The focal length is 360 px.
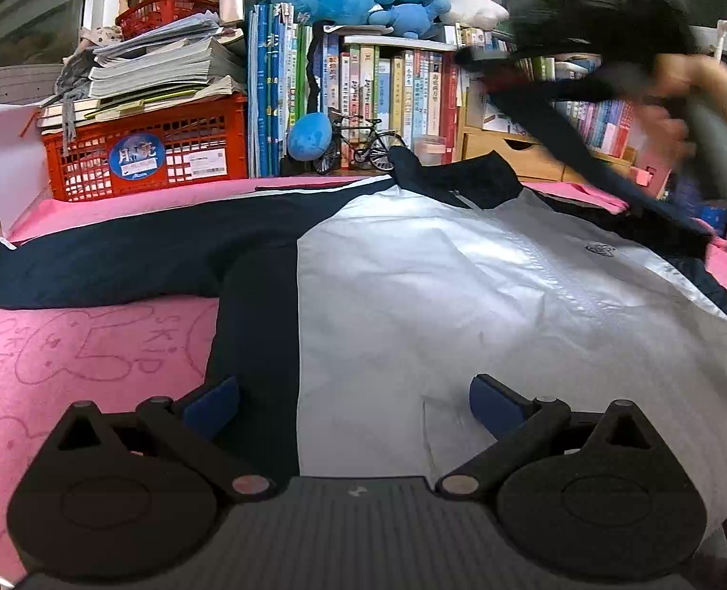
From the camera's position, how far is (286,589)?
0.035m

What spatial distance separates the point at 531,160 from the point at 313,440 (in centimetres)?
66.1

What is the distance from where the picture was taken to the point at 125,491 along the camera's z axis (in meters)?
0.047

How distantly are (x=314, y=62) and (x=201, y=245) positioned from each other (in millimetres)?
402

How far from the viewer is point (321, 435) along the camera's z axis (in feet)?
0.392

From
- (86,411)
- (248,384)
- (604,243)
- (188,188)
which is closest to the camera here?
(86,411)

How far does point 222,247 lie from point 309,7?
0.454m

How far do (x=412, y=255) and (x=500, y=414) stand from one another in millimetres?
159

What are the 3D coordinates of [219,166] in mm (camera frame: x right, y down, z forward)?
(-218, -196, 485)

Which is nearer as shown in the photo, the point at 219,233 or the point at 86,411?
the point at 86,411

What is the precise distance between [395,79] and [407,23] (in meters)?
0.110

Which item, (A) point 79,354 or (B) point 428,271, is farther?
(B) point 428,271

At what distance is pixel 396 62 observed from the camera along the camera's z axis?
516 mm

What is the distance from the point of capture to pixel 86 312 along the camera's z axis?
188 mm

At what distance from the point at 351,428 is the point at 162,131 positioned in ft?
1.725

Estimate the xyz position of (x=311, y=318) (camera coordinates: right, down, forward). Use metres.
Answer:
(-0.027, 0.012, 0.182)

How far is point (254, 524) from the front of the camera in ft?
0.156

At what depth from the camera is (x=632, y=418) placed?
7.1 cm

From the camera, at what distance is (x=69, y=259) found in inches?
9.45

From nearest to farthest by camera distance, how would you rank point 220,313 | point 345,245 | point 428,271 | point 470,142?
point 220,313, point 428,271, point 345,245, point 470,142

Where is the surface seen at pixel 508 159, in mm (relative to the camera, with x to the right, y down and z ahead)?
(270, -250, 586)

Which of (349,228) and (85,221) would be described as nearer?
(349,228)

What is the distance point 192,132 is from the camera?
1.477 feet
